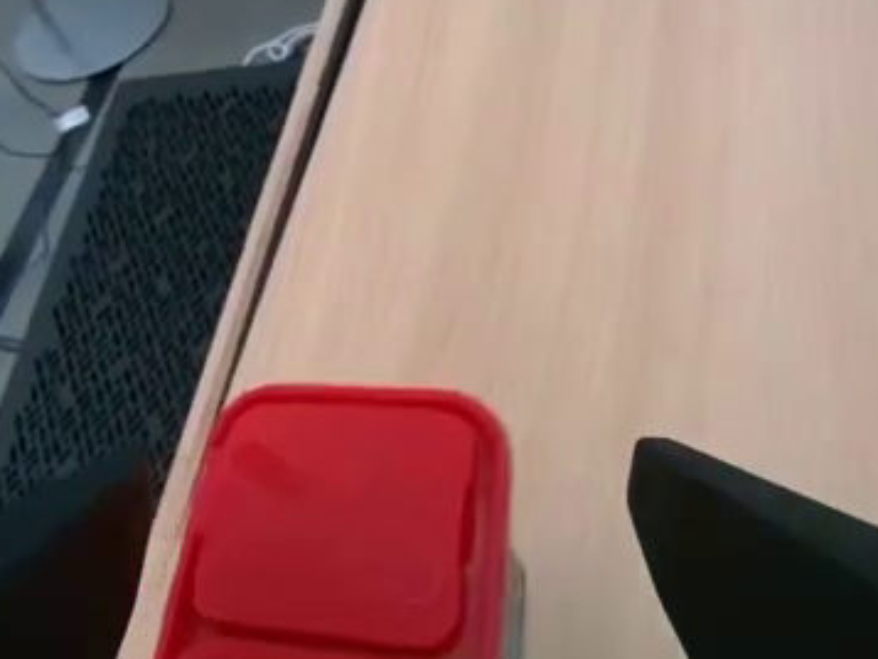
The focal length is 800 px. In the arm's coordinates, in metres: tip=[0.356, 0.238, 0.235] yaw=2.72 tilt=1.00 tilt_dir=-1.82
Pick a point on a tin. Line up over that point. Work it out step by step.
Tin: pixel (338, 554)
Where the gripper would land: (408, 487)
Gap right in the picture ≈ -0.010 m
Gap up in the picture ≈ -0.009 m
Picture right, in the arm's axes = (cos(yaw), sin(yaw)) = (cos(2.72), sin(2.72)) = (-0.912, 0.409)
Picture up, in the arm's axes = (-sin(yaw), cos(yaw)) = (-0.409, -0.912)
Move = gap right × picture right + gap up × picture up = -0.010 × (-0.912, 0.409) + (-0.009) × (-0.409, -0.912) = (0.013, 0.004) m
Target = tip + move = (0.356, 0.238) + (0.013, 0.004) = (0.369, 0.242) m
Length of the move = √(0.013² + 0.004²) = 0.014 m
Lined up before moving (within 0.02 m)? 0.014 < 0.02, so yes
